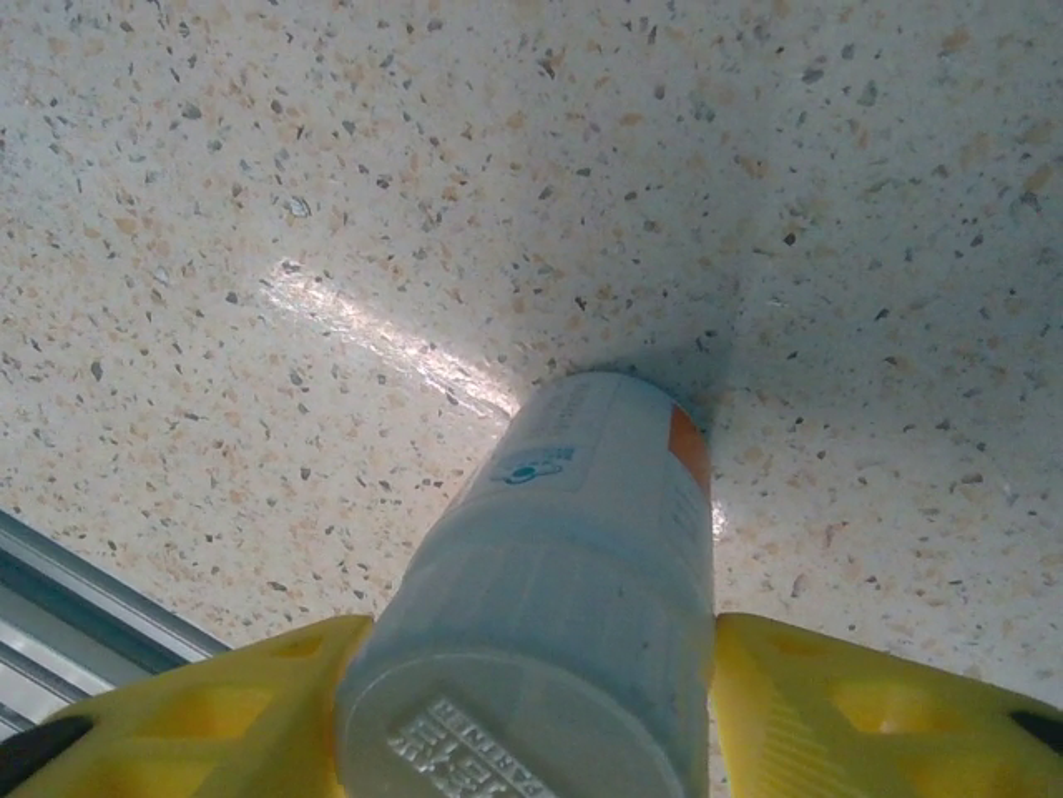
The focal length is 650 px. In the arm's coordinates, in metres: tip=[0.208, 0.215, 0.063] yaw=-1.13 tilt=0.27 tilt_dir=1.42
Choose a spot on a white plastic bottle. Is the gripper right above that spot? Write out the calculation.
White plastic bottle: at (582, 532)
Going straight down, the gripper lands at: (597, 488)
Error right in the picture ≈ 0.007 m, after correcting for the viewing angle (in raw pixels, the point is left of the landing spot)
Error up in the picture ≈ 0.023 m, after correcting for the viewing angle (in raw pixels, the point is below the landing spot)
Picture right, in the arm's axes = (cos(yaw), sin(yaw)) = (cos(-1.13), sin(-1.13)) = (0.427, -0.904)
Picture up, in the arm's axes = (-sin(yaw), cos(yaw)) = (0.904, 0.427)
Move = error right × picture right + error up × picture up = 0.007 × (0.427, -0.904) + 0.023 × (0.904, 0.427) = (0.024, 0.003) m
New position = tip + move = (0.208, 0.215) + (0.024, 0.003) = (0.232, 0.218) m
Distance to move = √(0.024² + 0.003²) = 0.024 m
Lined up (within 0.02 m)? 0.024 ≥ 0.02, so no
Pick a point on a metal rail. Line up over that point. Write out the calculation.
Metal rail: at (83, 591)
Going straight down, the gripper lands at: (597, 488)
Error right in the picture ≈ -0.158 m
Error up in the picture ≈ -0.051 m
Picture right, in the arm's axes = (cos(yaw), sin(yaw)) = (cos(-1.13), sin(-1.13)) = (0.427, -0.904)
Picture up, in the arm's axes = (-sin(yaw), cos(yaw)) = (0.904, 0.427)
Move = error right × picture right + error up × picture up = -0.158 × (0.427, -0.904) + (-0.051) × (0.904, 0.427) = (-0.114, 0.121) m
New position = tip + move = (0.208, 0.215) + (-0.114, 0.121) = (0.094, 0.336) m
Distance to move = √((-0.114)² + 0.121²) = 0.166 m
Lined up to begin with (within 0.02 m)? 0.166 ≥ 0.02, so no
